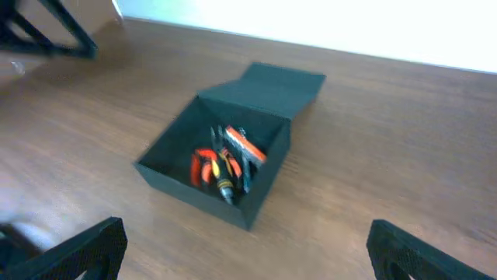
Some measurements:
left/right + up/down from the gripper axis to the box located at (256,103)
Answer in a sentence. Move the gripper 0.6 inches right and 2.4 inches down.
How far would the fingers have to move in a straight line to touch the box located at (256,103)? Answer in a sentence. The box is 15.0 inches away.
